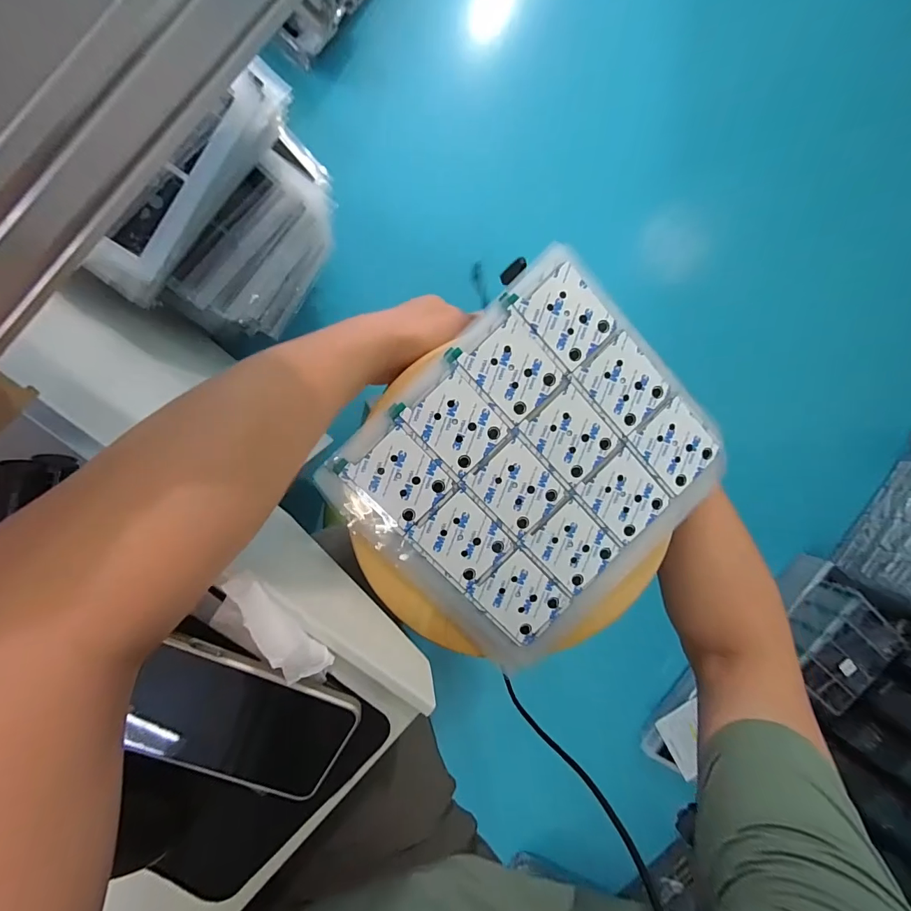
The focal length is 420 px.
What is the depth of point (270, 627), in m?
0.23
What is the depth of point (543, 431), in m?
0.34
